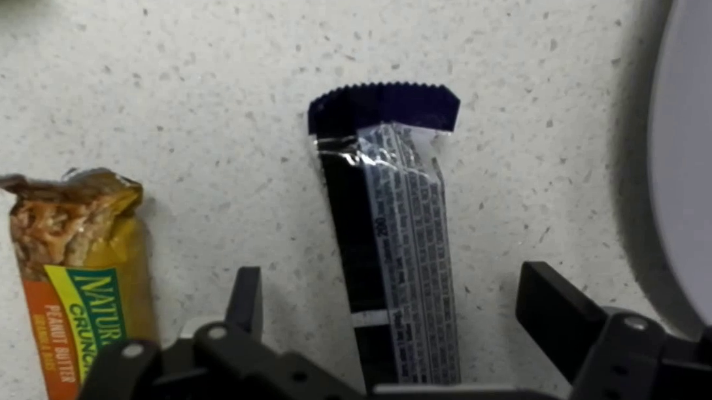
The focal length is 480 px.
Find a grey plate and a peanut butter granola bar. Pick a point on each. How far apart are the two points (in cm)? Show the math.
Grey plate: at (688, 131), depth: about 15.1 cm
Peanut butter granola bar: at (80, 294), depth: about 16.8 cm
Gap in the image plane: about 20.7 cm
Depth gap = 16.8 - 15.1 = 1.7 cm
Distance = sqrt(gap in the image plane^2 + depth gap^2) = sqrt(20.7^2 + 1.7^2) = 20.8 cm
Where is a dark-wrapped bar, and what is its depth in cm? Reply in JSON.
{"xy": [401, 262], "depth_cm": 16.3}
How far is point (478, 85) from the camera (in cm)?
15.6
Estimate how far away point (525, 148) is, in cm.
16.3
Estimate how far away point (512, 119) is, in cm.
15.9
